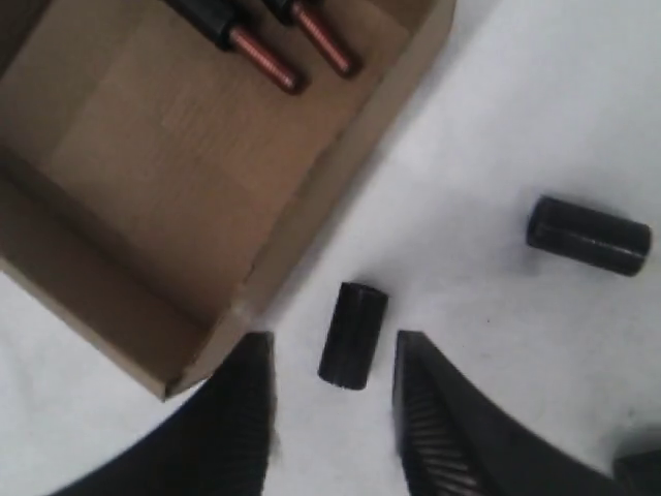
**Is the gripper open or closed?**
Open

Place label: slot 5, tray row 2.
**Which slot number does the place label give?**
The label gives slot 5.

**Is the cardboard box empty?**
No, there are black parts with coppery rods in it.

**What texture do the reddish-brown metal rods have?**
They have fine ridges around them, like screw threads.

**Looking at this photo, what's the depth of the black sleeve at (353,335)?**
7 inches.

